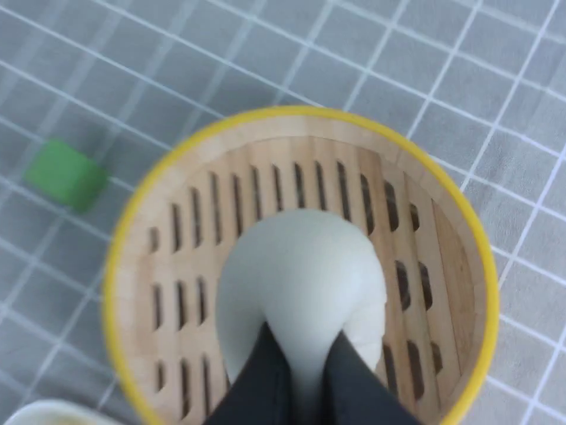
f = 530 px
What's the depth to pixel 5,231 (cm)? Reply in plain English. From where the picture was taken, pixel 5,231 is about 39.2 centimeters away.
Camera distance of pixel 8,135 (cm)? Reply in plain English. The depth at pixel 8,135 is 41.0 centimeters.
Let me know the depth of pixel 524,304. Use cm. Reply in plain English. The distance from the camera to pixel 524,304 is 34.4 centimeters.
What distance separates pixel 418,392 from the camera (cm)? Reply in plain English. Pixel 418,392 has a depth from the camera of 30.6 centimeters.
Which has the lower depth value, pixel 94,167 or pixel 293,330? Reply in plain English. Measured from the camera, the closer of pixel 94,167 and pixel 293,330 is pixel 293,330.
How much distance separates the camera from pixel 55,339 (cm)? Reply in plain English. The distance between the camera and pixel 55,339 comes out to 37.0 centimeters.
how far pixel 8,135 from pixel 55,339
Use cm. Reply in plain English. In the real scene, pixel 8,135 and pixel 55,339 are separated by 16.1 centimeters, point to point.
